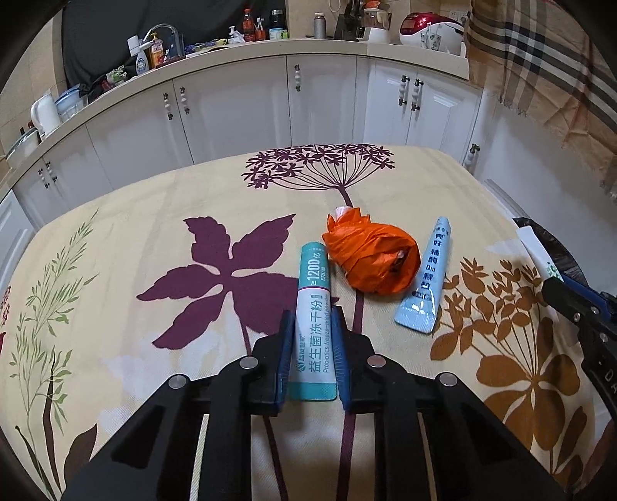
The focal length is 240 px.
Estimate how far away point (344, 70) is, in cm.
73.3
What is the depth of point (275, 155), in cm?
24.7
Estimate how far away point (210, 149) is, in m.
0.847
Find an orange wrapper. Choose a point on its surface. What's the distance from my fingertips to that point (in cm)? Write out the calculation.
Where the fingertips would meet: at (311, 320), depth ≈ 13.1 cm
Orange wrapper: at (380, 258), depth ≈ 11.5 cm
Ahead = object depth − fingertip depth = 11.5 − 13.1 = -1.6 cm
Right of the fingertips ≈ 3.5 cm
Down from the fingertips ≈ -3.5 cm
Distance = √(ahead² + right² + down²) = √((-1.6)² + 3.5² + (-3.5)²) = 5.2 cm
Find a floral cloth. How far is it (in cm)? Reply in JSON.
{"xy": [164, 277], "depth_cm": 14.7}
